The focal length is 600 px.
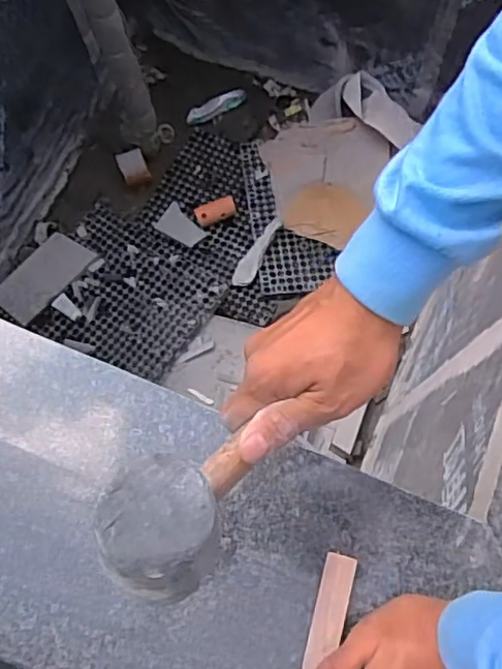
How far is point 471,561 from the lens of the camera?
1.394ft

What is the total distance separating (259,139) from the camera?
1856mm

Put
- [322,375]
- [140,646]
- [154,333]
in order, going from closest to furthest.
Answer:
[322,375]
[140,646]
[154,333]

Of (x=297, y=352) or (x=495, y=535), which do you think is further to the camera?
(x=495, y=535)

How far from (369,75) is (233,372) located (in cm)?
91.3

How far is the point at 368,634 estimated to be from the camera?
38.6cm

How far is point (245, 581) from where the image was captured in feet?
1.406

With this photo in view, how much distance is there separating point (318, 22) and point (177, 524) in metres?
1.653

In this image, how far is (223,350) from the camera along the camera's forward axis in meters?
1.594

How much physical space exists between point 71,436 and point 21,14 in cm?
137.2

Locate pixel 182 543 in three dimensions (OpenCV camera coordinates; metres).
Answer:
(-0.031, 0.096, 0.272)

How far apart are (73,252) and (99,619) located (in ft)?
4.752

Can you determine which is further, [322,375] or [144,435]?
[144,435]

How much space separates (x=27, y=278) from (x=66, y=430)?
135.3cm

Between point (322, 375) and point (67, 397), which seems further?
point (67, 397)

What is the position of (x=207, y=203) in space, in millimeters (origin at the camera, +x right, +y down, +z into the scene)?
(-129, -387, 1792)

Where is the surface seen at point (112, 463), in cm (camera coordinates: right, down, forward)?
(-10.7, 10.0, 46.1)

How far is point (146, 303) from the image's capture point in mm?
1662

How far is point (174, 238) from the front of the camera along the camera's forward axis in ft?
5.768

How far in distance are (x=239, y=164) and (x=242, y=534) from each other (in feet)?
5.024

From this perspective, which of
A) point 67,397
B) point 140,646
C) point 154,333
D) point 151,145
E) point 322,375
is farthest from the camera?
point 151,145

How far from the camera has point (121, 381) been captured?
0.482 metres

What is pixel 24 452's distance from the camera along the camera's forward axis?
469 millimetres
